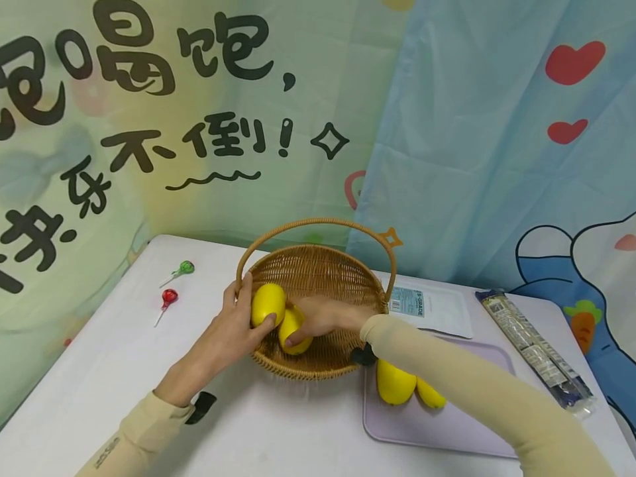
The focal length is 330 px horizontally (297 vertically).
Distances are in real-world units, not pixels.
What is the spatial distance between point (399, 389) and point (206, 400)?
300 mm

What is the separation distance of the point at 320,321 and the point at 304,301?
5.9 centimetres

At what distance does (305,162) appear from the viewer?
64.4 centimetres

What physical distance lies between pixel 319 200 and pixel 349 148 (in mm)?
152

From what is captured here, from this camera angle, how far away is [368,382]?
56.8 centimetres

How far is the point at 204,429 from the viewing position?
1.645 ft

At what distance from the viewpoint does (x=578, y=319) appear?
0.735 m

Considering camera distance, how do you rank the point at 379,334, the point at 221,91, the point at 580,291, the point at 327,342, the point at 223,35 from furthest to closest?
the point at 580,291 → the point at 327,342 → the point at 221,91 → the point at 223,35 → the point at 379,334

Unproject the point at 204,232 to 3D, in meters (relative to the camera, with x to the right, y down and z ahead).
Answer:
(-0.264, -0.016, 0.782)

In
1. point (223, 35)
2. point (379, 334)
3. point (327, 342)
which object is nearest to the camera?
point (379, 334)

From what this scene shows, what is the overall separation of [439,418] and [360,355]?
221 mm

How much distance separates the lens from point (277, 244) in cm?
79.0

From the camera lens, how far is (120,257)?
2.161 feet

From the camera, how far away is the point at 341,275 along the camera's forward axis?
0.677 m

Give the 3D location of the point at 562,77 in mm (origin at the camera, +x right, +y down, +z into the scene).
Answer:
(364, -267, 468)

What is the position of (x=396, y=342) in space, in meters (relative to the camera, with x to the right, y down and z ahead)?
(0.097, 0.143, 0.399)

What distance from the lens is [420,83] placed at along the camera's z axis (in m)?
0.493

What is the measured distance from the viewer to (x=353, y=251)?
808 mm

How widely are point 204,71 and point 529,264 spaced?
80.0cm

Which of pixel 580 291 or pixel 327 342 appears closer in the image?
pixel 327 342

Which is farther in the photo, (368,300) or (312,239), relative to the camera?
(312,239)

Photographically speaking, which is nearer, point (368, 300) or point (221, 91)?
point (221, 91)

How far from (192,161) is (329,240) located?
0.357 meters
